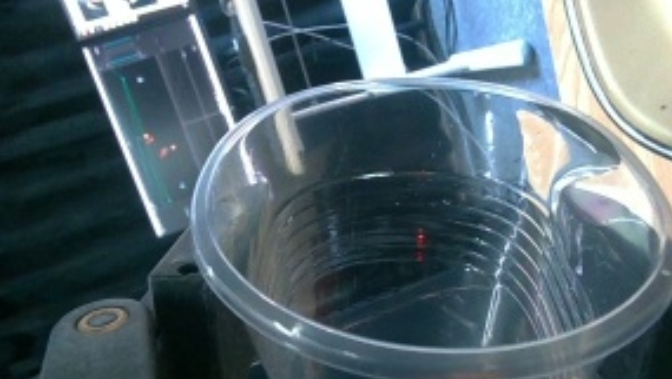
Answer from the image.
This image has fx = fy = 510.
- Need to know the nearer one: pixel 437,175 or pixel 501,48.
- pixel 437,175
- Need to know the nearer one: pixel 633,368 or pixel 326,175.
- pixel 633,368
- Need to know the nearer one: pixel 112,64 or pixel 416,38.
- pixel 112,64
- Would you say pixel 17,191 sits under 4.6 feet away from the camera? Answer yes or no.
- no
